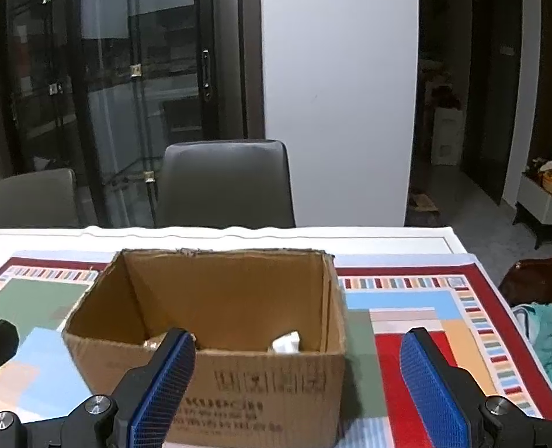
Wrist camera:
Operator: Which lies at the greater depth: the spot at pixel (221,367) or the spot at pixel (302,59)?
Robot: spot at pixel (302,59)
Operator: At what distance from the camera does the spot at pixel (475,33) appear, in m? Number only.
Robot: 2.57
Operator: Say the depth of the spot at pixel (173,438). In m, please. Number only.
Robot: 0.31
